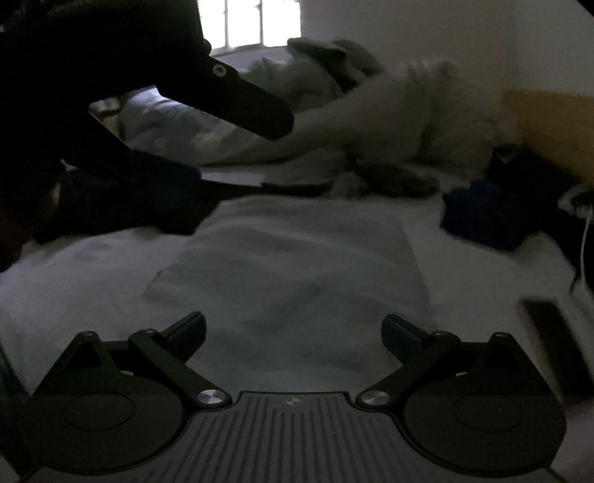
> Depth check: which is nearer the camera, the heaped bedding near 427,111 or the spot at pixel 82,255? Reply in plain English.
I'd say the spot at pixel 82,255.
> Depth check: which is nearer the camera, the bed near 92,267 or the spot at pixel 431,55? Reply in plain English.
I'd say the bed near 92,267.
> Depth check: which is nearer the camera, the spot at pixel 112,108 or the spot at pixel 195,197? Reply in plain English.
I'd say the spot at pixel 195,197.
